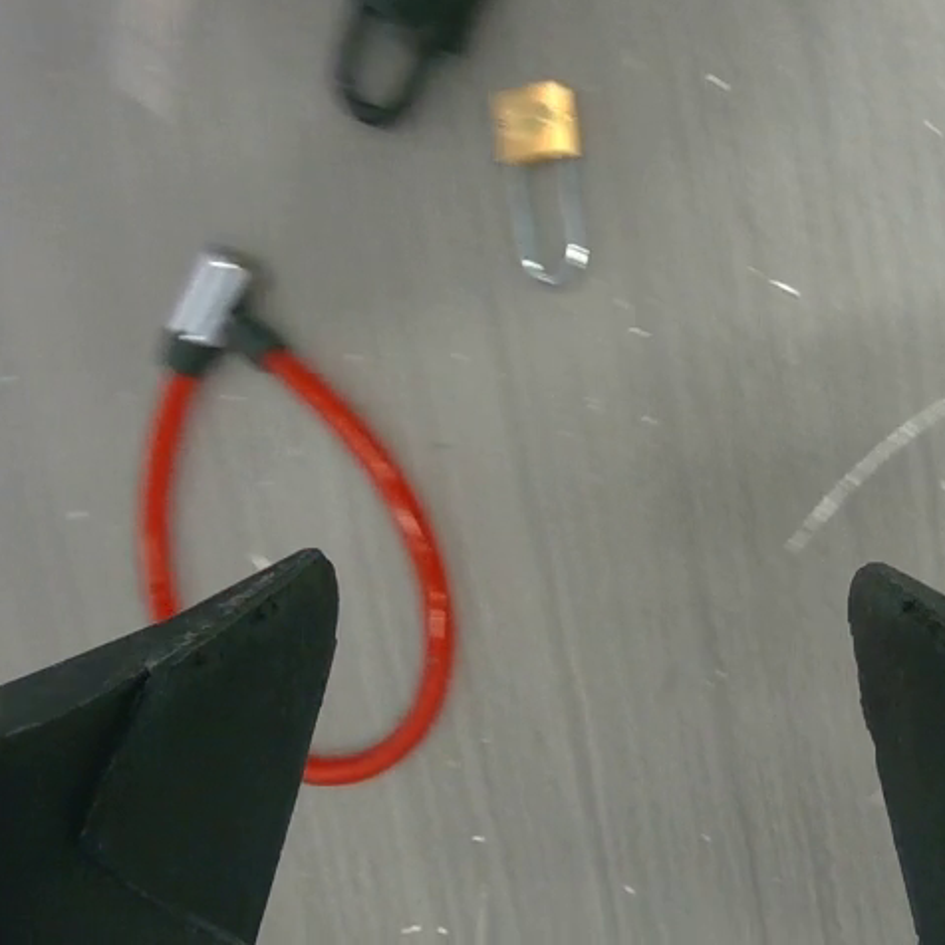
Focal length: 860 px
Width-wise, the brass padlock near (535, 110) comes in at 2.9cm.
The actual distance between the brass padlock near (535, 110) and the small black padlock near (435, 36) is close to 4.7cm.
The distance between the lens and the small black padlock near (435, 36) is 32.4cm.
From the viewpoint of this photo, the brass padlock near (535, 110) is 32.3cm away.
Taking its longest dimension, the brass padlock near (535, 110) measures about 7.4cm.
